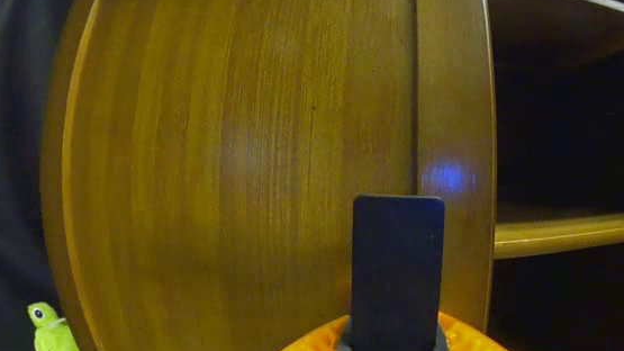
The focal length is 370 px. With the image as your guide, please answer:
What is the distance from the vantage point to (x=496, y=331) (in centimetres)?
56.5

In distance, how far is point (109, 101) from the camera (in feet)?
0.672

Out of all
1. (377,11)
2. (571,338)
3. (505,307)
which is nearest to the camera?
(377,11)

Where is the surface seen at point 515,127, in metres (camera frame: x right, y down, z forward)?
(0.341, -0.090, 0.532)

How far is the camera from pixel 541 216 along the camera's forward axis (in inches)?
11.85

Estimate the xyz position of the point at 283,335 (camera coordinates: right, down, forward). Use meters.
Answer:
(-0.019, 0.096, 0.173)

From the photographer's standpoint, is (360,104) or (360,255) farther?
(360,104)

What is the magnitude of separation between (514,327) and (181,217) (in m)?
0.656

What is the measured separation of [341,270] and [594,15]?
321 mm

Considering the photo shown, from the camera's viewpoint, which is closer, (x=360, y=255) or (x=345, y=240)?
(x=360, y=255)

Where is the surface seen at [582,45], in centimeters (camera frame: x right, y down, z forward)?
(30.5, -17.0, 30.0)

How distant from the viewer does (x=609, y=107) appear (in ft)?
1.074

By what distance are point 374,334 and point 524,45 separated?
1.328 ft

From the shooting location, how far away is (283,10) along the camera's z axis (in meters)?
0.170

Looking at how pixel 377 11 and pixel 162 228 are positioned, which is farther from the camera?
pixel 162 228

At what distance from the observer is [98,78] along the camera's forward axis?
20.7 centimetres

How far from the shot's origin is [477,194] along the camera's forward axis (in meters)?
0.143

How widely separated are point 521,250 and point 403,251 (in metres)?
0.141

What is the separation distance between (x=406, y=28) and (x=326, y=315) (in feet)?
0.537

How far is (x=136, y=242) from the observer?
0.201m

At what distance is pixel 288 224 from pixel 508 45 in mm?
374

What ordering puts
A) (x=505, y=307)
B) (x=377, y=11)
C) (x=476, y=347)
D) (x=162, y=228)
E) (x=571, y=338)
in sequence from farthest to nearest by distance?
1. (x=505, y=307)
2. (x=571, y=338)
3. (x=162, y=228)
4. (x=377, y=11)
5. (x=476, y=347)

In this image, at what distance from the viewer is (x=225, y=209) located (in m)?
0.181
